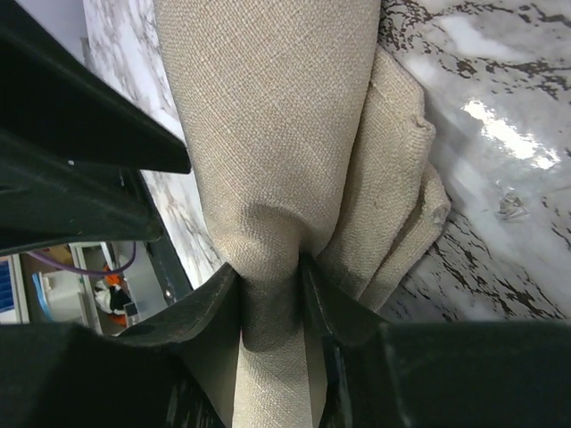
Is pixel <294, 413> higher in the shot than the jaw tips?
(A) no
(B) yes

A

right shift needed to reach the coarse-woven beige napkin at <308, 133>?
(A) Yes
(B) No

A

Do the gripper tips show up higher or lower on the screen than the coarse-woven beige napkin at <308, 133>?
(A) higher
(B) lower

B

